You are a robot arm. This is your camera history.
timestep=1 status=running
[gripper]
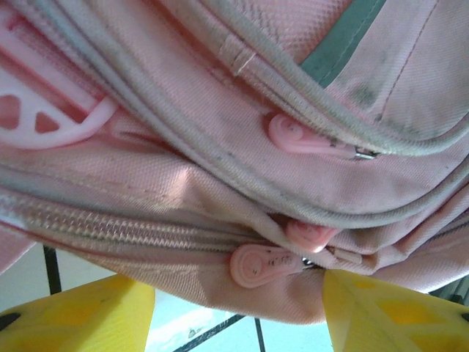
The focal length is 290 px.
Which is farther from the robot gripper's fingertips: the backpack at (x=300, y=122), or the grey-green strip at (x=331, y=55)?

The grey-green strip

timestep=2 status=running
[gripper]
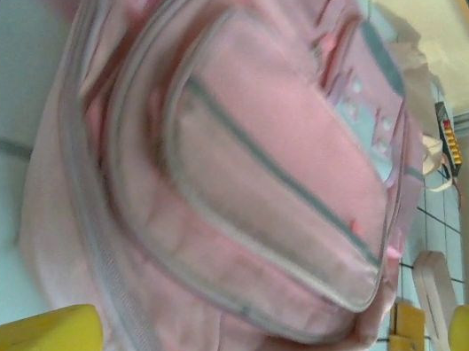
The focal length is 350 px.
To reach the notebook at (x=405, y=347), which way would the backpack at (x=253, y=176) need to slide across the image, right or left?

Right

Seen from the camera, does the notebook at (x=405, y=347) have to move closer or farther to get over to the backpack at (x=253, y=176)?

Closer

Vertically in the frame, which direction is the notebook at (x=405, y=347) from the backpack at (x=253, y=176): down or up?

Down

